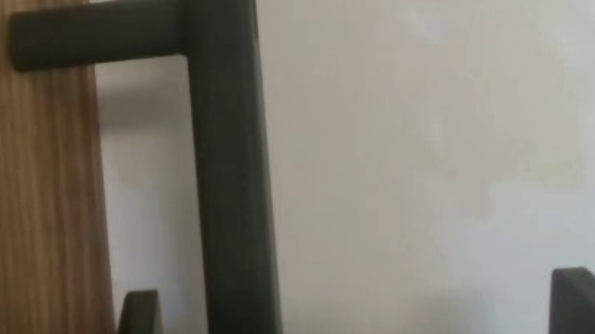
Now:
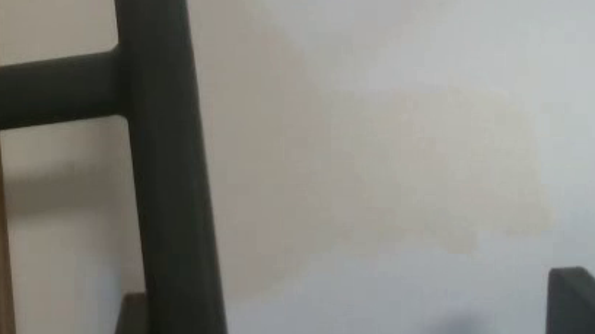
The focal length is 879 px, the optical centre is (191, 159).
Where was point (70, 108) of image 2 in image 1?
moved
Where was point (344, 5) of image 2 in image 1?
out of view
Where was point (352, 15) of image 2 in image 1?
out of view
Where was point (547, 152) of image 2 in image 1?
out of view
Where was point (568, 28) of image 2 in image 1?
out of view
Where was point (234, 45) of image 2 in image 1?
out of view
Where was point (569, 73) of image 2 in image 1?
out of view
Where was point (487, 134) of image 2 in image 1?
out of view
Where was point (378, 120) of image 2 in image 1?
out of view
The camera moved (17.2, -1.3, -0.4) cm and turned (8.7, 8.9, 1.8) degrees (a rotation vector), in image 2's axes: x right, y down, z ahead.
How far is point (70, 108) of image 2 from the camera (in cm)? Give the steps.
Same point in image 1: it moved, so can't triangulate
Estimated depth ≈ 17.8 cm
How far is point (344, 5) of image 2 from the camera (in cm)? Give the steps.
Same point in image 1: out of view, so can't triangulate
Estimated depth ≈ 25.2 cm
